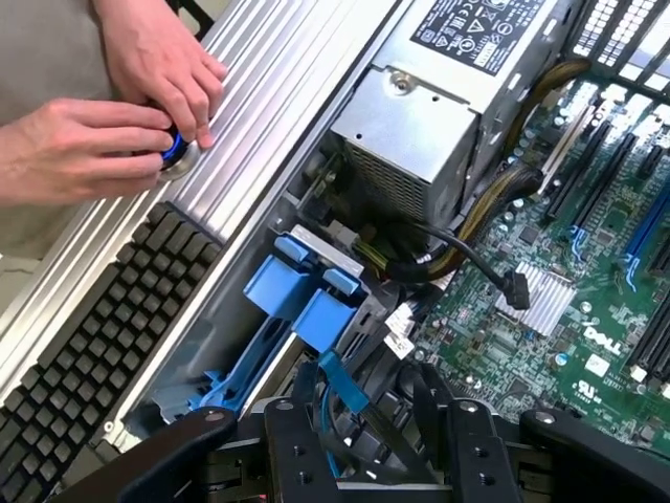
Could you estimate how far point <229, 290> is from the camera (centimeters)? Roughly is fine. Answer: 23 centimeters
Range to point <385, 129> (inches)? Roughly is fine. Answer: 8 inches
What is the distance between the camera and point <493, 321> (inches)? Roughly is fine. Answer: 12 inches
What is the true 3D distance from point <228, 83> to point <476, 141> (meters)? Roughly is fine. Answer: 0.31 meters
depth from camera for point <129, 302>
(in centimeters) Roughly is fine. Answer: 38 centimeters
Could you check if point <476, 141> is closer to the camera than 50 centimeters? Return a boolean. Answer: true
